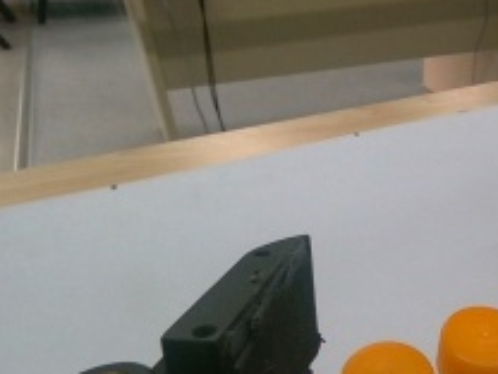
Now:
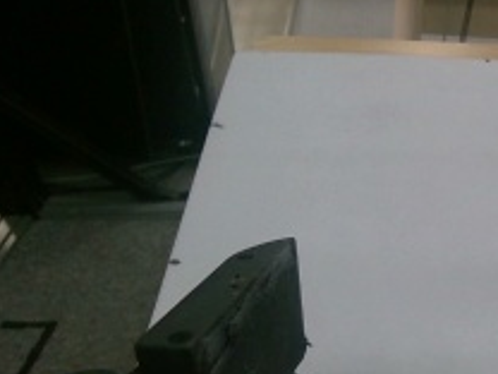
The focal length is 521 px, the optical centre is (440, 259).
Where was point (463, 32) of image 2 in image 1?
[210, 81]
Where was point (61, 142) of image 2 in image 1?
out of view
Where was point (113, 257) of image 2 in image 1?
out of view
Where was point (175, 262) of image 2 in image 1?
out of view
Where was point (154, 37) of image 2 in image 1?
out of view
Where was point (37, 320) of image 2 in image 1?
out of view
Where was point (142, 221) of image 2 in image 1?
out of view
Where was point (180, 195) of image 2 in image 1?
out of view
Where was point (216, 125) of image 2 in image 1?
out of view
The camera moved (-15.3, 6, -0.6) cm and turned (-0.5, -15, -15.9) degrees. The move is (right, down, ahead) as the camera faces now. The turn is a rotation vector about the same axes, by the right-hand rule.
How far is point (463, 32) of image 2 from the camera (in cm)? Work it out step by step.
In image 1: (210, 81)
Lens distortion: small
With the camera's turn undone = (210, 81) rotated by (0.5, 15, 15.9) degrees = (410, 53)
Disparity in x = 410 - 463 = -53 px
Pixels from centre = 410 - 440 = -30 px
Depth = (focal length · move right - pixels from centre · move ahead) / disparity = (521 · (-15.3) - (-30) · (-0.6)) / (-53) = (-7971.3 - 18) / (-53) = -7989.3 / (-53) = 150.7 cm
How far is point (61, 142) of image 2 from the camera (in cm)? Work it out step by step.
In image 1: out of view, so can't triangulate
Estimated depth ≈ 118.1 cm
